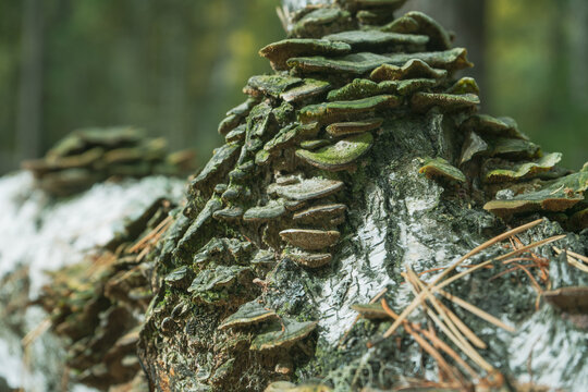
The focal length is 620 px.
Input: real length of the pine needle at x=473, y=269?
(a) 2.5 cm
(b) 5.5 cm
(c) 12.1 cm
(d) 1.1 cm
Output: b
